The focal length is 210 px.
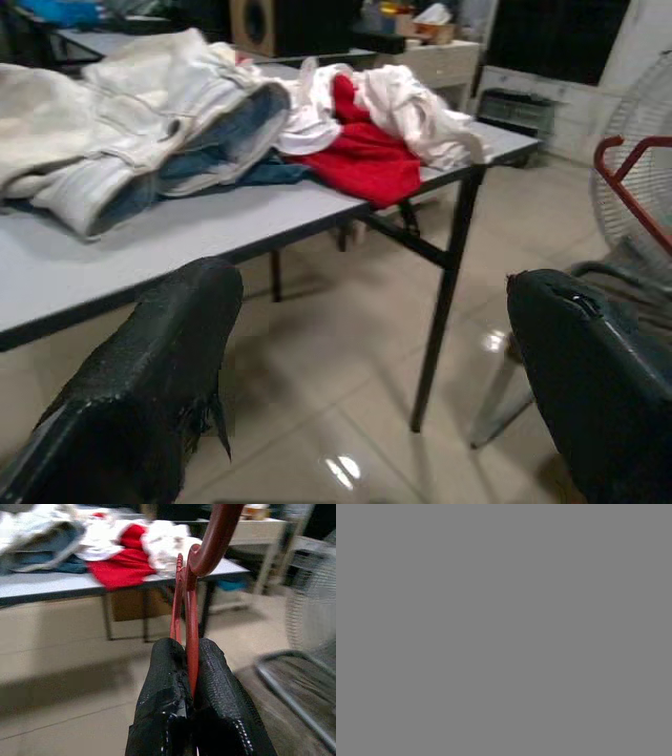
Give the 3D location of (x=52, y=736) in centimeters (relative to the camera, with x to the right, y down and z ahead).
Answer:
(-47.1, 44.8, 87.1)

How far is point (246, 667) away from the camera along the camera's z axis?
26.82 inches

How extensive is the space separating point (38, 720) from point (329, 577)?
1157 millimetres

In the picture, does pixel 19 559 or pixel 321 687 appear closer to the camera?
pixel 19 559

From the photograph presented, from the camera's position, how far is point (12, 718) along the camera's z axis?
928mm

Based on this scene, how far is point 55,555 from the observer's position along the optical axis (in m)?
0.453

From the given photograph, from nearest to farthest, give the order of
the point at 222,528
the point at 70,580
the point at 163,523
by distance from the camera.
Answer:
1. the point at 222,528
2. the point at 70,580
3. the point at 163,523

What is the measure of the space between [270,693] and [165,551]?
1.579 ft

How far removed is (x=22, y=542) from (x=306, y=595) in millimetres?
657

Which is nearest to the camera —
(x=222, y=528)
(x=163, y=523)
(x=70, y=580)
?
(x=222, y=528)

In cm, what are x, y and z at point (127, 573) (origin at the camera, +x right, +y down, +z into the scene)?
(-8.4, -11.4, 44.7)

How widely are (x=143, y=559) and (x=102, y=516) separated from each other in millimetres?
276

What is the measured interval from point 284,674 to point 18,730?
105.0 cm

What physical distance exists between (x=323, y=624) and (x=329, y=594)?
72mm

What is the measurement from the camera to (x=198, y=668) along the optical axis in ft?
0.227

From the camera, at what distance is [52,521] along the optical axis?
41.1cm

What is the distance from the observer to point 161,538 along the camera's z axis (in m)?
0.480

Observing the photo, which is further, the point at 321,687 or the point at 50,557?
the point at 321,687

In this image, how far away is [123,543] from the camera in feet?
1.719

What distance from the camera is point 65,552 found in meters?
0.449

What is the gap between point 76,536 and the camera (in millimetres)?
457

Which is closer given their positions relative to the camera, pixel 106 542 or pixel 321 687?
pixel 106 542

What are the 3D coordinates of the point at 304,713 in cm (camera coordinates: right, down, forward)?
(34.5, 21.6, 53.2)
